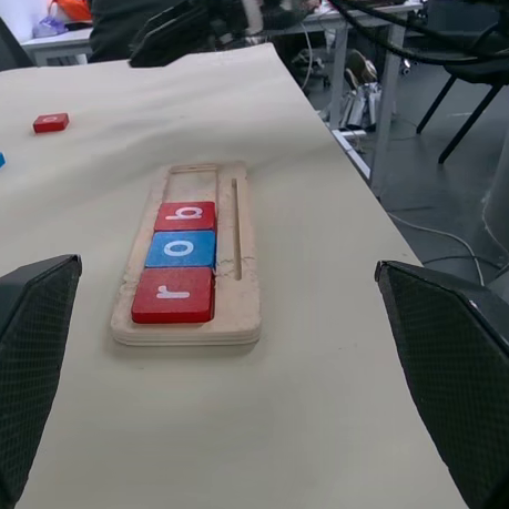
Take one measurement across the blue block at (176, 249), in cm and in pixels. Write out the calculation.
True span ≈ 3.1 cm
Edge pixels: (149, 249), (214, 249)
Apparent span = 214 - 149 = 65 px
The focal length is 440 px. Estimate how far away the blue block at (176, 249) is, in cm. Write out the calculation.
Depth = focal length × true span / apparent span = 440 × 3.1 / 65 = 21.0 cm
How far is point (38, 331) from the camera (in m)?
0.08
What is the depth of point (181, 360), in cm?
16.9
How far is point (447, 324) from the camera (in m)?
0.07
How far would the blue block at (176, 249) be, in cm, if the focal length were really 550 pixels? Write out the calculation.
Depth = focal length × true span / apparent span = 550 × 3.1 / 65 = 26.2 cm
